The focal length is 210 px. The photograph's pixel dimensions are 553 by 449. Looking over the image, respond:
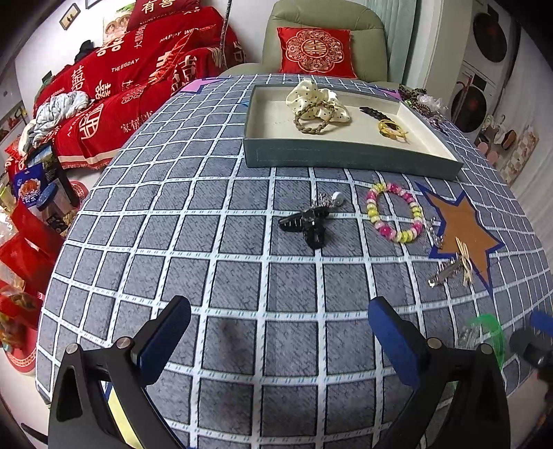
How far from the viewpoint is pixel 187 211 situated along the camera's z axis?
0.596 ft

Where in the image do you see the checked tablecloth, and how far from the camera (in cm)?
[241, 207], 18.5 cm

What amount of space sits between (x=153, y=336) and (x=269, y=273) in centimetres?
9.4

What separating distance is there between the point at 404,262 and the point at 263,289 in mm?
117

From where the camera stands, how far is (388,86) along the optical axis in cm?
79.7

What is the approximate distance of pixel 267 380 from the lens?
0.109 metres

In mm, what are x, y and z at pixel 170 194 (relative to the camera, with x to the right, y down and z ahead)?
(-111, -43, 194)

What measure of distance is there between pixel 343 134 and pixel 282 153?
116mm

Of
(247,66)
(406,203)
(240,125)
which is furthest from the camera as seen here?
(247,66)

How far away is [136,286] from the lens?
0.457ft

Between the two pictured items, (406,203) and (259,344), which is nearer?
(259,344)

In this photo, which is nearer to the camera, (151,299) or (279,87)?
(151,299)

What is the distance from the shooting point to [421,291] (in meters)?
0.140

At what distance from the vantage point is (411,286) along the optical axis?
14.2 cm

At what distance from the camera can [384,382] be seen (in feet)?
0.342

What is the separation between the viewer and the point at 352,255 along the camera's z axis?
0.523 ft

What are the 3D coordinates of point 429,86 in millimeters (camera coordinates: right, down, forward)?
(930, -928, 818)

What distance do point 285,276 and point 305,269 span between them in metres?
0.016
